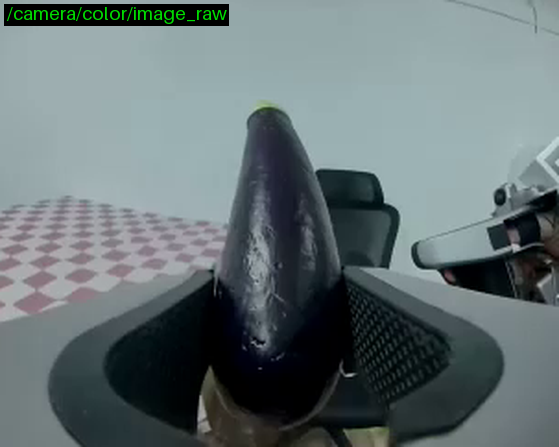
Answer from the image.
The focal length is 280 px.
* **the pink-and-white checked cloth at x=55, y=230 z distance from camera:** 3.1 feet
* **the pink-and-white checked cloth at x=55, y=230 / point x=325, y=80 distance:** 4.5 feet
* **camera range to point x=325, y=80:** 4.0 feet
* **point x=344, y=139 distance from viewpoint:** 4.3 feet
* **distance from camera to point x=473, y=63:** 3.9 feet
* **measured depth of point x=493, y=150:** 4.3 feet
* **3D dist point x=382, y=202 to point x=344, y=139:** 1.2 feet
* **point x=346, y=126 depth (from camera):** 4.2 feet
